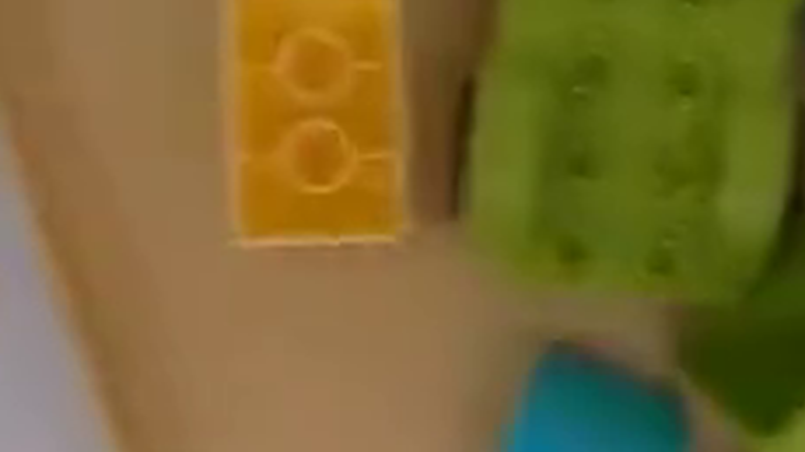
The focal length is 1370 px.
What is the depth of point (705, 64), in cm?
24.1
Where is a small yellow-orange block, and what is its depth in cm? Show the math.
Pixel: (316, 110)
Edges: (226, 114), (405, 104)
Size in pixels = √((405 − 226)² + (114 − 104)²) = 179 px
True size ≈ 3.2 cm
Distance = focal length × true size / size in pixels = 1370 × 3.2 / 179 = 24.5 cm
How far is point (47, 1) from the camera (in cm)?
27.5
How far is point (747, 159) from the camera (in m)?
0.239
